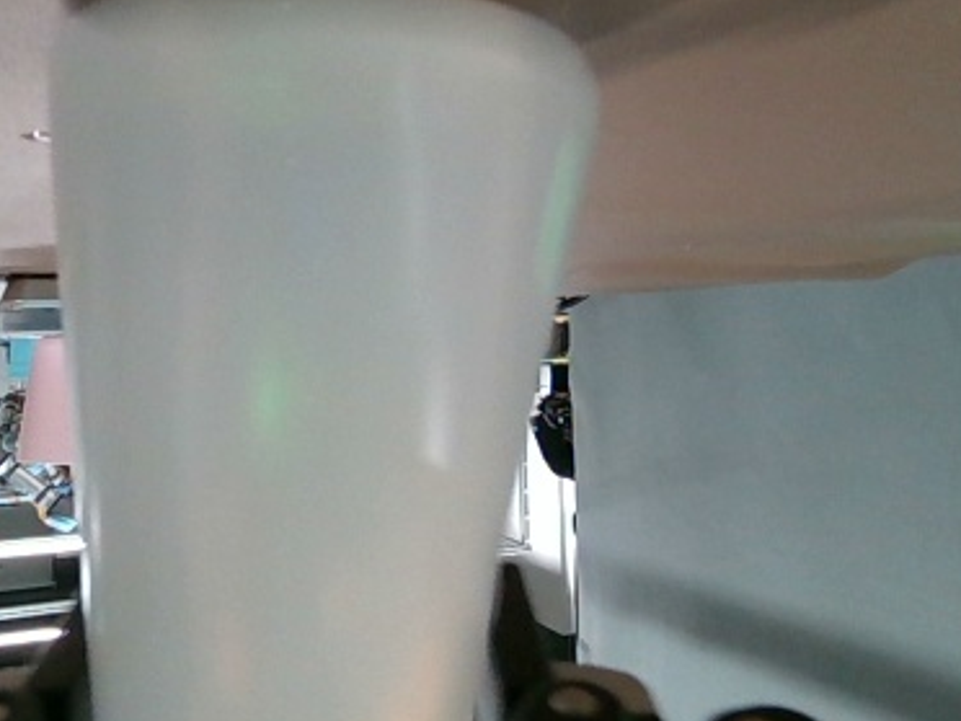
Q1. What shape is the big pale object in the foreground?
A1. It is a tapered cylinder with rounded corners, wider at the top of the picture than at the bottom.

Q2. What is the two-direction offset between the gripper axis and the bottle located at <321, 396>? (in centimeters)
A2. The move is 0.5 cm to the right and 4.9 cm up.

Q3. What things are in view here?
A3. Pale container, dark gripper parts, brown surface, blue-grey panel, background clutter

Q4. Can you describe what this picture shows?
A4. A blurry, pale translucent container fills much of a close-up view between dark gripper parts, with a brown surface, a blue-grey panel and a cluttered room behind it.

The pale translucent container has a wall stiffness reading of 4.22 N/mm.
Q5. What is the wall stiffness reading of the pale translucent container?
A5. Its wall stiffness reading is 4.22 N/mm.

